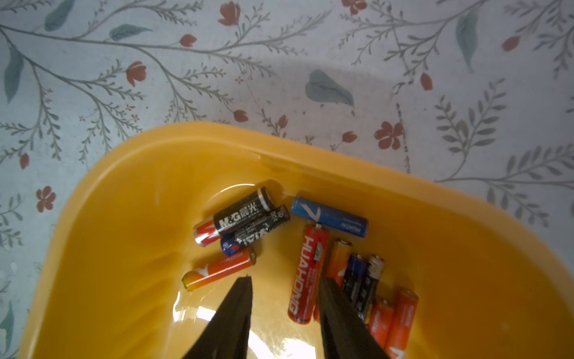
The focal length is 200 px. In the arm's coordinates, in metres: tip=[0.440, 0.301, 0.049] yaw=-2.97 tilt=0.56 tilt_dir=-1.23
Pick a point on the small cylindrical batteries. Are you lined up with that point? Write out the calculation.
Small cylindrical batteries: at (245, 214)
Where the gripper would land: (290, 269)
Offset right in the image ≈ -0.025 m
Offset up in the image ≈ 0.032 m
Image right, in the arm's axes = (cos(yaw), sin(yaw)) = (cos(-2.97), sin(-2.97)) = (-0.985, -0.171)
Image up, in the arm's axes = (-sin(yaw), cos(yaw)) = (0.171, -0.985)
Move = offset right × image right + offset up × image up = -0.025 × (-0.985, -0.171) + 0.032 × (0.171, -0.985) = (0.030, -0.027) m
New position = tip + move = (0.440, 0.301) + (0.030, -0.027) = (0.470, 0.274) m
Distance to move = √(0.030² + (-0.027)²) = 0.040 m
Lined up (within 0.02 m)? 0.040 ≥ 0.02, so no
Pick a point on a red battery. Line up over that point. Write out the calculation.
Red battery: at (308, 273)
Where the gripper would land: (290, 269)
Offset right in the image ≈ 0.011 m
Offset up in the image ≈ 0.003 m
Image right, in the arm's axes = (cos(yaw), sin(yaw)) = (cos(-2.97), sin(-2.97)) = (-0.985, -0.171)
Image up, in the arm's axes = (-sin(yaw), cos(yaw)) = (0.171, -0.985)
Move = offset right × image right + offset up × image up = 0.011 × (-0.985, -0.171) + 0.003 × (0.171, -0.985) = (-0.010, -0.005) m
New position = tip + move = (0.440, 0.301) + (-0.010, -0.005) = (0.430, 0.296) m
Distance to move = √((-0.010)² + (-0.005)²) = 0.011 m
Already lined up (within 0.02 m)? 0.011 < 0.02, so yes
